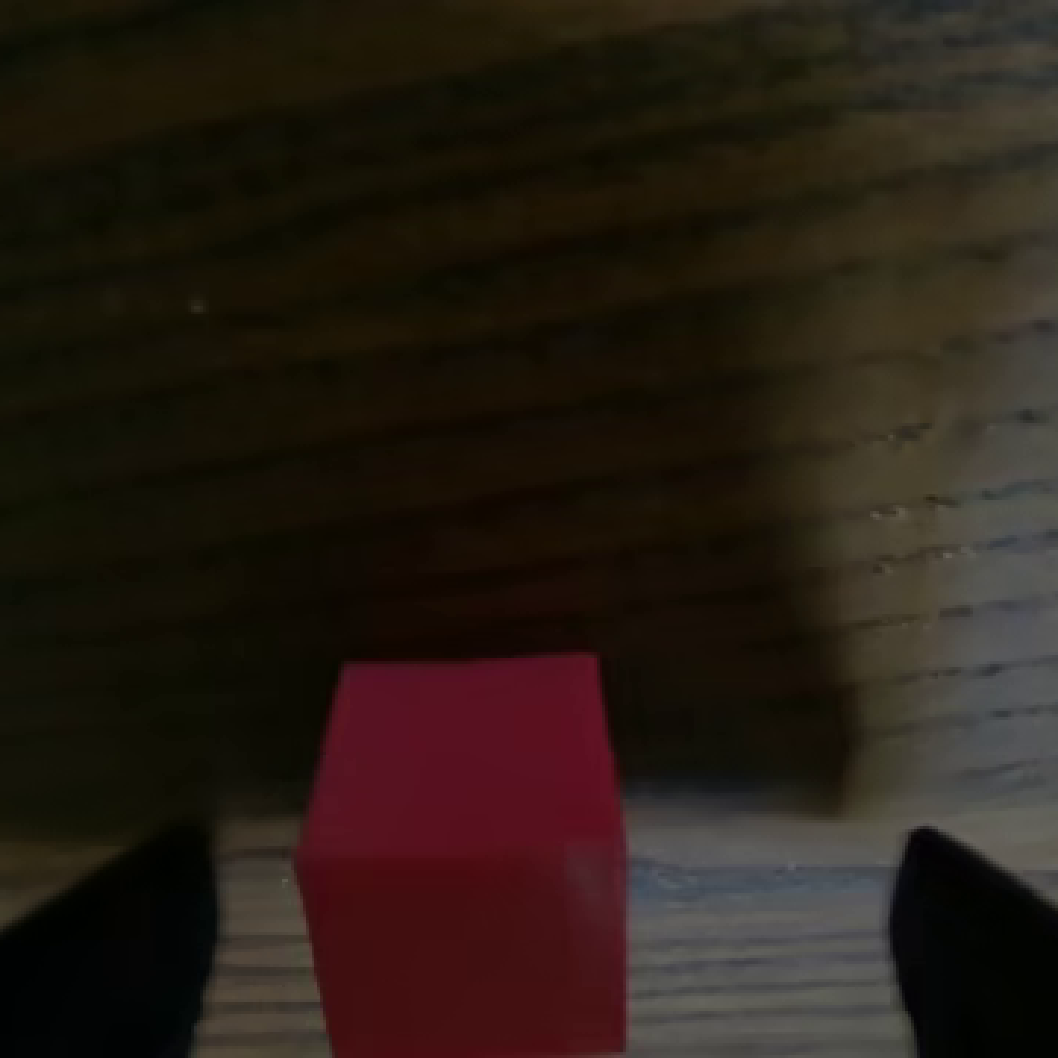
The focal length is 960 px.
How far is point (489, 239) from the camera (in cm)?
7.7
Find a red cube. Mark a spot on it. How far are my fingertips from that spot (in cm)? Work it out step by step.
Where the fingertips would meet: pixel (543, 884), depth: about 9.6 cm
Red cube: pixel (459, 862), depth: about 6.9 cm
Forward = object depth - fingertip depth = 6.9 - 9.6 = -2.7 cm
Right of the fingertips: about -0.6 cm
Down from the fingertips: about -1.2 cm
Straight-line distance = sqrt(forward^2 + right^2 + down^2) = sqrt((-2.7)^2 + (-0.6)^2 + (-1.2)^2) = 3.0 cm
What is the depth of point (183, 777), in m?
0.099
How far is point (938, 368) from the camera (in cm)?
8.4
